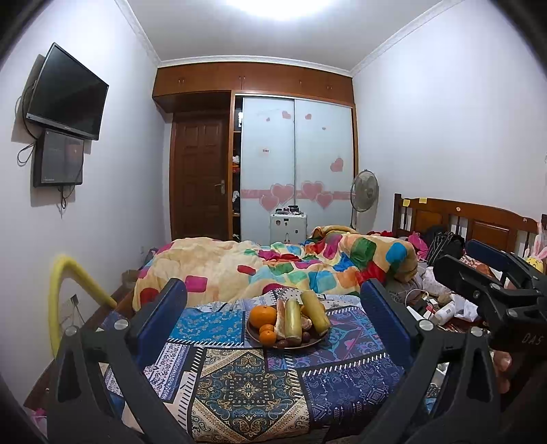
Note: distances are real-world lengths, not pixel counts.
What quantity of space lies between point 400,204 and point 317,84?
1.748m

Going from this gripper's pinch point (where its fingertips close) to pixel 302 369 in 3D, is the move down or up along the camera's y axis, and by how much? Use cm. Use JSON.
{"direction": "down", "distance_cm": 24.0}

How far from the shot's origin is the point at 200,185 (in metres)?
2.745

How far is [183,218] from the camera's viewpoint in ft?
9.093

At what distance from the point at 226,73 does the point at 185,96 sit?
1.873 feet

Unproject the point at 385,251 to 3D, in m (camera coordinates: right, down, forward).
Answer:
(0.475, 0.134, 0.806)

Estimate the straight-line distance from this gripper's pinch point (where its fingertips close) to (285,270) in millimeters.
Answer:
822

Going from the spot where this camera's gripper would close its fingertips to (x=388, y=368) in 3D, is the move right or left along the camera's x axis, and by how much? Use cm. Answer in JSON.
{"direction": "right", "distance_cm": 21.4}

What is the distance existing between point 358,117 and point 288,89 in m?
0.940

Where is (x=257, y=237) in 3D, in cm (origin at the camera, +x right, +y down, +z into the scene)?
(-19.1, 19.8, 236.3)

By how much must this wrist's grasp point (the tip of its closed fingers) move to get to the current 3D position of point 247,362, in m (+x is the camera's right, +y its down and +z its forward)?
(-0.052, 0.241, 0.206)

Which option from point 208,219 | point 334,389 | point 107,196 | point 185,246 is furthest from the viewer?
point 208,219

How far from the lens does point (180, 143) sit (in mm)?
2634

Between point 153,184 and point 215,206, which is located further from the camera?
point 215,206

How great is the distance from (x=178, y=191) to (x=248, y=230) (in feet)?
4.037

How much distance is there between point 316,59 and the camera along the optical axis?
2.022 metres

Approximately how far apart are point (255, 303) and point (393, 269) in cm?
58.0

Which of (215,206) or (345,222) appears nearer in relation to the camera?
(345,222)

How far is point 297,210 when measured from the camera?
2.172m

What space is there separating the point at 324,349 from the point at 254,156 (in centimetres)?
218.0

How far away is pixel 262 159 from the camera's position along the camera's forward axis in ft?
7.537

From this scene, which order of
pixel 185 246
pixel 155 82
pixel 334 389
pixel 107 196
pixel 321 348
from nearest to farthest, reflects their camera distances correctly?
pixel 334 389 → pixel 321 348 → pixel 185 246 → pixel 107 196 → pixel 155 82

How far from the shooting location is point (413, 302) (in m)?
0.792

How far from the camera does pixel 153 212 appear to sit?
2.346 meters

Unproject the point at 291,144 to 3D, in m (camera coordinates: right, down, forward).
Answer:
(0.202, -0.870, 2.308)

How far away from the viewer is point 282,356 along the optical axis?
356mm
